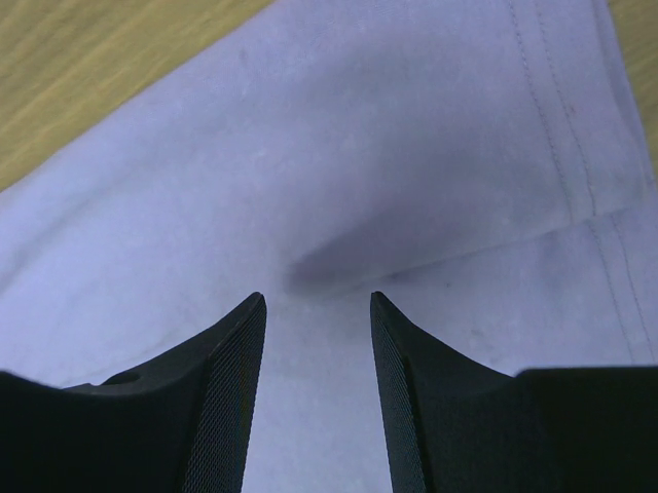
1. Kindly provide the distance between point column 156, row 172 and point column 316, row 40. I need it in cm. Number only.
8.5
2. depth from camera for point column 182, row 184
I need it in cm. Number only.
16.9
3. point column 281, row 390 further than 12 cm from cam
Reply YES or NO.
YES.
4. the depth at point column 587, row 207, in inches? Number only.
5.3
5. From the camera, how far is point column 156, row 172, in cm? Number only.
16.9
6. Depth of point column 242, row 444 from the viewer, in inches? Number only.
4.5
